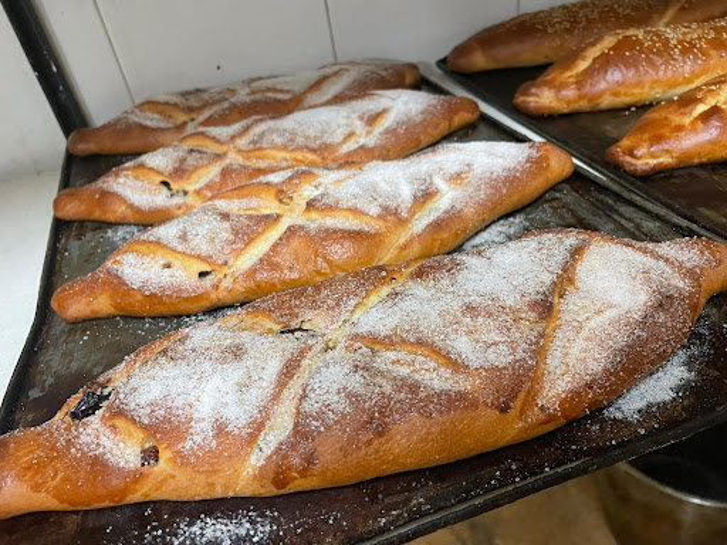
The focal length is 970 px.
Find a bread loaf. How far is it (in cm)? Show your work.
Location: (315, 227)
Endpoints: (56, 300), (567, 159)
Size in the image = √((567 − 56)² + (300 − 159)²) = 530 px
Real size ≈ 36.0 cm
Depth = focal length × real size ÷ size in the image = 970 × 36.0 ÷ 530 = 65.9 cm
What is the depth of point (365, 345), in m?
0.550
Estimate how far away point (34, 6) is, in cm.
81.7
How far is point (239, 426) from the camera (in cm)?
52.6
